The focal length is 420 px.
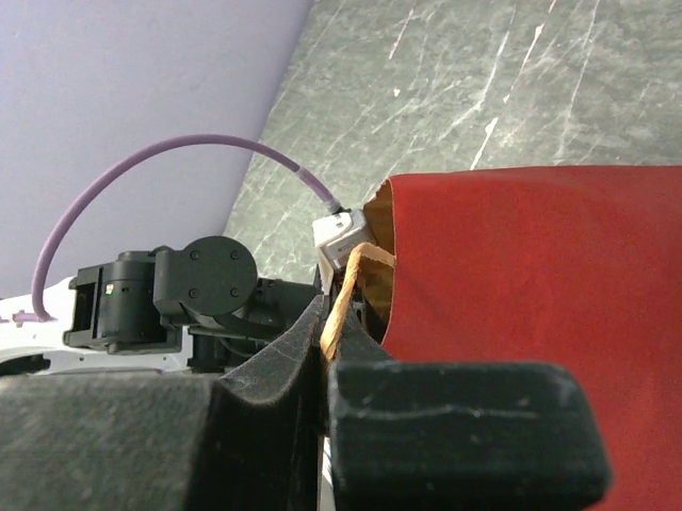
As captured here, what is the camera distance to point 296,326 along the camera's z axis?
0.113m

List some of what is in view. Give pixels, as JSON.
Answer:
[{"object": "red outer wall", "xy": [533, 277]}, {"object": "thin orange-tan cord handle", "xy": [341, 303]}]

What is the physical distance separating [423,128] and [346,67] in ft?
0.741

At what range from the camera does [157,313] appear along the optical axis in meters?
0.321

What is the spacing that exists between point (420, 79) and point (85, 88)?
0.546 meters

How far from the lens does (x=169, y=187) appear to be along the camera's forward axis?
838mm

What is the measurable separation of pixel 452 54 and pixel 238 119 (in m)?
0.473

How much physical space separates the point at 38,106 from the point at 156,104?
6.99 inches

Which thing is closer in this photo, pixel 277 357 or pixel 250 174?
pixel 277 357

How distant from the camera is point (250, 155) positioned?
35.86 inches

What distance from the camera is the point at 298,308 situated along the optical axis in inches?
13.68

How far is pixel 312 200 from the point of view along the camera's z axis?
72.2cm

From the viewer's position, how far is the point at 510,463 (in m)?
0.029

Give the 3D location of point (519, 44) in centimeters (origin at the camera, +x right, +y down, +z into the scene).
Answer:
(20.7, -25.2, 50.3)

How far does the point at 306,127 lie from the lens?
769 millimetres

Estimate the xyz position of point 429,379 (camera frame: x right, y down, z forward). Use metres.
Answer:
(0.006, 0.010, 0.033)

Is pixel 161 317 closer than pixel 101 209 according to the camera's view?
Yes

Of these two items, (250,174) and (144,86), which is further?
(250,174)
